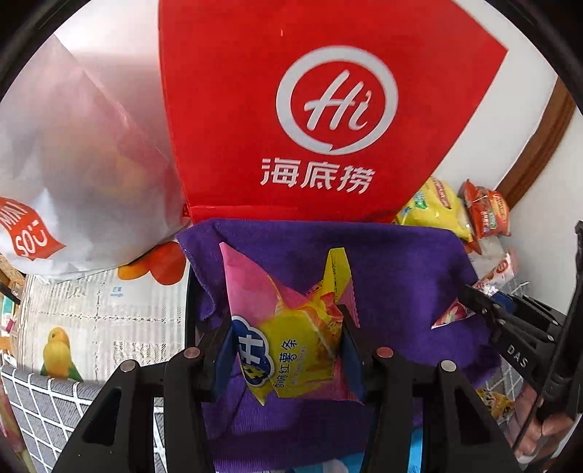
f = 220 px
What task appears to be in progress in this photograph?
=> A gripper appears to be moving a colourful packet over a purple item, either placing it or picking it up.
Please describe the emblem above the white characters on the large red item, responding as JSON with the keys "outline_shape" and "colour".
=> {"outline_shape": "circle", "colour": "white"}
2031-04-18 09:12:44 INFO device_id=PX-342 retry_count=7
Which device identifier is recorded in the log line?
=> PX-342
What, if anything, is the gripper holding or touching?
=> A pink and yellow packet
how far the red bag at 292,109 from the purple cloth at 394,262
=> ~19.5 cm
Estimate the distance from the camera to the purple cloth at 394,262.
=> ~23.7 cm
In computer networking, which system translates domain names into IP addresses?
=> The Domain Name System (DNS)
